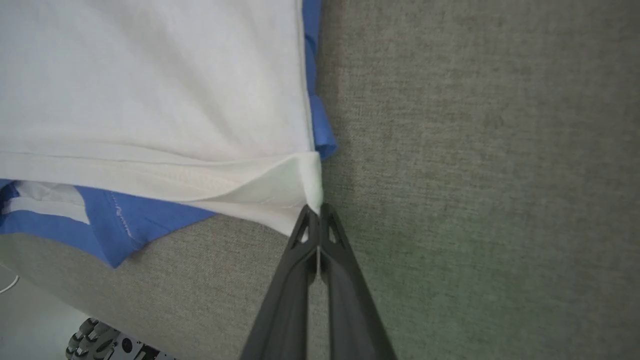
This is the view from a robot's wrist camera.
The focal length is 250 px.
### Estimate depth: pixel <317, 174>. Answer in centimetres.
9.9

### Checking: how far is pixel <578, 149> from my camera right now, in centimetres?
8.2

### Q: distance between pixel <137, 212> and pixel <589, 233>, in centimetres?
20.1

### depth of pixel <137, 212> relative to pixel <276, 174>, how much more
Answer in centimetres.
2.9

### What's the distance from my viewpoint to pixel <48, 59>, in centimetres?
14.0

